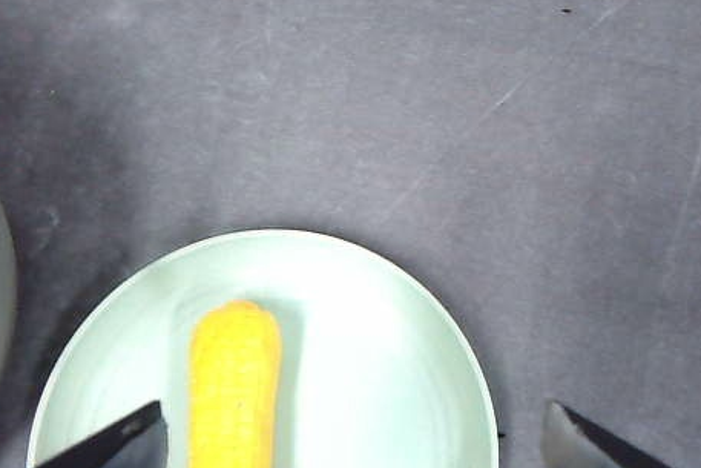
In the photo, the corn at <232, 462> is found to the left of the gripper.
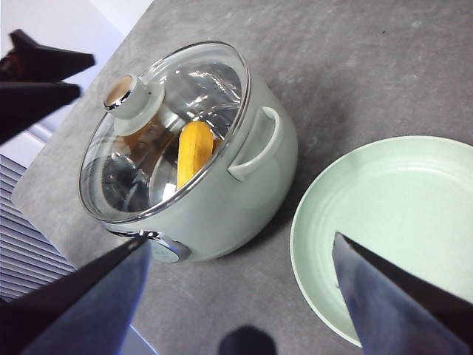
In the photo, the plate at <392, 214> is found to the right of the gripper.
